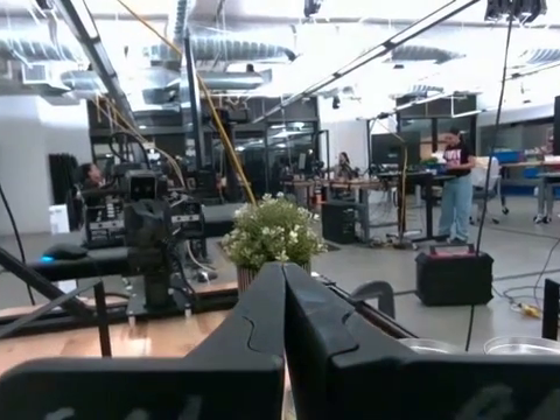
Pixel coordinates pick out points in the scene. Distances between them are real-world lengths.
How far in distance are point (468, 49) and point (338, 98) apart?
1.64 m

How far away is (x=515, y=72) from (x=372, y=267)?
10.786 ft

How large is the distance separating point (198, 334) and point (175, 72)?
498.1 centimetres

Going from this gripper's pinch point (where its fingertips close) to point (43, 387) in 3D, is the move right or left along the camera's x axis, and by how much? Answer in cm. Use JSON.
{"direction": "left", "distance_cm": 2.3}

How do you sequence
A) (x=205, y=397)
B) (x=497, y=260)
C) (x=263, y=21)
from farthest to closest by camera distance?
(x=263, y=21) → (x=497, y=260) → (x=205, y=397)

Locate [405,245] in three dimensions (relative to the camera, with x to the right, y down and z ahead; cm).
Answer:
(146.0, 42.0, 457.9)

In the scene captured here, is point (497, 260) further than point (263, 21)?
No

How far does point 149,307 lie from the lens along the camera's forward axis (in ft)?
2.38

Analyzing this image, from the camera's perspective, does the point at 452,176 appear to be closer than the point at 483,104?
Yes

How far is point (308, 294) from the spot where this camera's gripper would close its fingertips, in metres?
0.03

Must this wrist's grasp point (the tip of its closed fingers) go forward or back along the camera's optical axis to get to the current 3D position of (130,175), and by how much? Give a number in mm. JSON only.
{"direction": "forward", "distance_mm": 478}

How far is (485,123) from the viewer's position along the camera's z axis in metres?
5.30

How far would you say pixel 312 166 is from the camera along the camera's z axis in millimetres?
5287

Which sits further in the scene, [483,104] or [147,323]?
[483,104]

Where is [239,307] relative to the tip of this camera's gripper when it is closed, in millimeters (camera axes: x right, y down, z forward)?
(-9, 0, -34)

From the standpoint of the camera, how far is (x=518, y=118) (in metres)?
5.26

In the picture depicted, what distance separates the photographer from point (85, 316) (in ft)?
2.25

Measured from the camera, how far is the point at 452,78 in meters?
5.22

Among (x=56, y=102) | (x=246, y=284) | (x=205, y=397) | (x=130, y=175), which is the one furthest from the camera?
(x=56, y=102)

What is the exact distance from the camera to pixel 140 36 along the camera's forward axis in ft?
14.21

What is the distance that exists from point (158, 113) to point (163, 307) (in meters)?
4.79

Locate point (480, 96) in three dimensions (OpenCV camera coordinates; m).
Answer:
(2.673, -1.528, 5.309)

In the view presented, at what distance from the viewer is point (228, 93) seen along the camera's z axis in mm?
5211

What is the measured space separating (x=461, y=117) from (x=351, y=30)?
196.7cm

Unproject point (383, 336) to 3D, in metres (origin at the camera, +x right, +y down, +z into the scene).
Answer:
(0.017, 0.022, 0.066)

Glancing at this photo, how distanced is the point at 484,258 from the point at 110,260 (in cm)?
268.5

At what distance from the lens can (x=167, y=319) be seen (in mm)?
726
